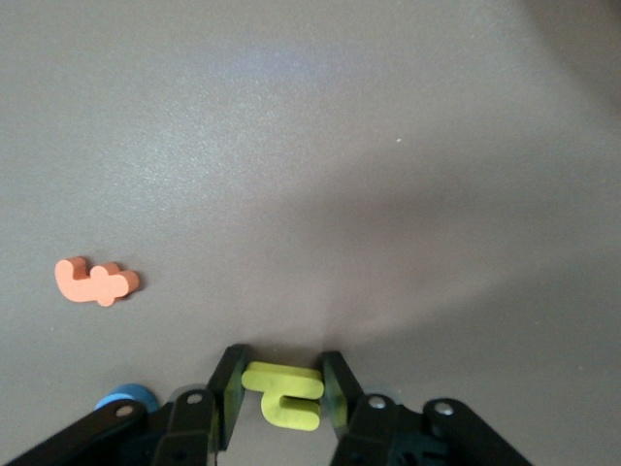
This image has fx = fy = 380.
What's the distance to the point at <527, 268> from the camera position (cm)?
The depth is 14.0 cm.
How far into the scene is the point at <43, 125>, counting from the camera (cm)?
15.1 cm or so.
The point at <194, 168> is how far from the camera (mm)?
It's roughly 147 mm from the lens.
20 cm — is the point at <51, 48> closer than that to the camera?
yes
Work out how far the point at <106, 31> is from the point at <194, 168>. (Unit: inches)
Straight line: 2.4 in.
